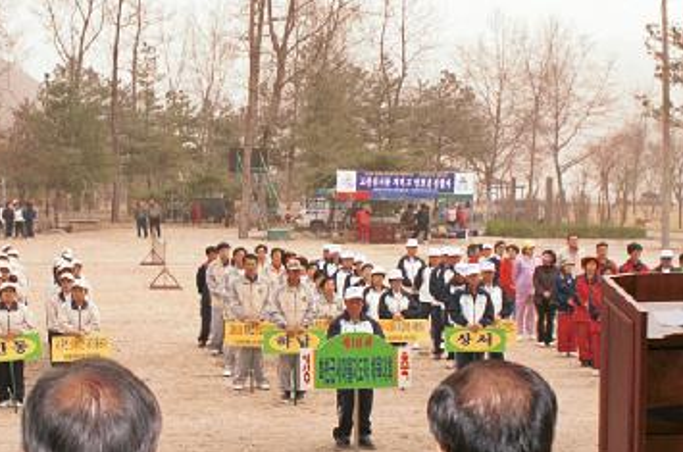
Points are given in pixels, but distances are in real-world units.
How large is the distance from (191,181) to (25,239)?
1298 centimetres

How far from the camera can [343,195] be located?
42.7 m

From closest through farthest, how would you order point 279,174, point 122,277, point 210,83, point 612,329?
point 612,329
point 122,277
point 279,174
point 210,83

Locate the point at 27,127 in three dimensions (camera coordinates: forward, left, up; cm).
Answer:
(5025, 1262, 395)

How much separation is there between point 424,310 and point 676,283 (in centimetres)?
1039

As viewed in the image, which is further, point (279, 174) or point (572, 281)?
point (279, 174)

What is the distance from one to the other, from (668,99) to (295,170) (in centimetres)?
3375

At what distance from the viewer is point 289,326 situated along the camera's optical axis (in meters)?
12.1

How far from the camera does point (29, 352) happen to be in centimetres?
1069

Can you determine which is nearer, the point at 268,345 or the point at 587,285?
the point at 268,345

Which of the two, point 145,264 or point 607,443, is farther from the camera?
point 145,264

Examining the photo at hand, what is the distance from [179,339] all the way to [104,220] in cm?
3647

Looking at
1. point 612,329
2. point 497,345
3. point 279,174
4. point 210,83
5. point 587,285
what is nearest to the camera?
point 612,329

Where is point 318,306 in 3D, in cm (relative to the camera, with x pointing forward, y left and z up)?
(1258, 23, -81)

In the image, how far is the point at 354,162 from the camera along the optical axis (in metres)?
47.4

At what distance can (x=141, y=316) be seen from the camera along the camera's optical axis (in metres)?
18.8

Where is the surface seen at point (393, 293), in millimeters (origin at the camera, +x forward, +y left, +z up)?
(13195, -533, -702)

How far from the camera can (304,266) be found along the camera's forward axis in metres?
14.8

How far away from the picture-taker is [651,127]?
4008 centimetres

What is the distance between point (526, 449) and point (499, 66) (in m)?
49.0

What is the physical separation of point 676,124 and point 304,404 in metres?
7.91

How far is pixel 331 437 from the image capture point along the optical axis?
32.2 ft

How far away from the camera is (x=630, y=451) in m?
4.27
